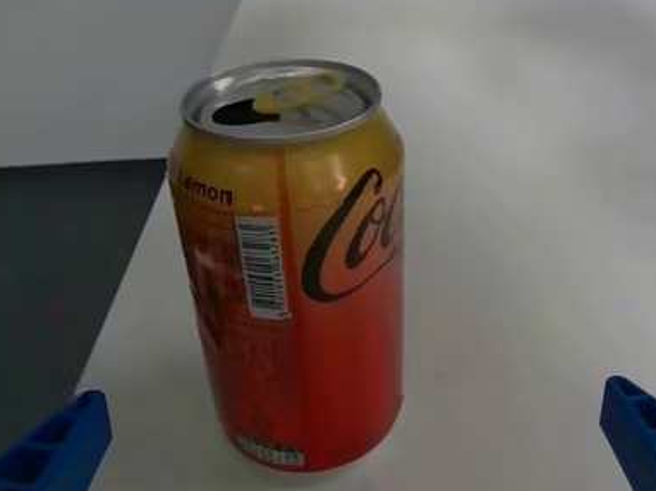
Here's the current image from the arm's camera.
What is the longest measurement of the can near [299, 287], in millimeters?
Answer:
Somewhere around 128 mm.
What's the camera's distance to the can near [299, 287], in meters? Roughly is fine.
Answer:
0.17 m from the camera.
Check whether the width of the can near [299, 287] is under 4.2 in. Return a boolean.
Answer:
true
